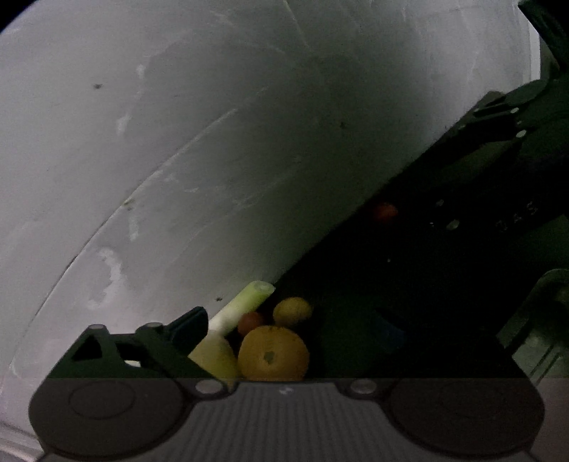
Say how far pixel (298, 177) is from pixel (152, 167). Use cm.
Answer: About 10.6 cm.
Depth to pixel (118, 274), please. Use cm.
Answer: About 15.7 cm.
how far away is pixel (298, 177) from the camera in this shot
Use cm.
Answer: About 19.5 cm.
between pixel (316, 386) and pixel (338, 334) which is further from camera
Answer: Pixel (338, 334).
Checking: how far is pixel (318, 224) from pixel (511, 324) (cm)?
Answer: About 17.6 cm.
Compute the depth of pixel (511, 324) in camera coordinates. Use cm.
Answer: About 11.8 cm.
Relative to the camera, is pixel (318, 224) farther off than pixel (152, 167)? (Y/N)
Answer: Y.
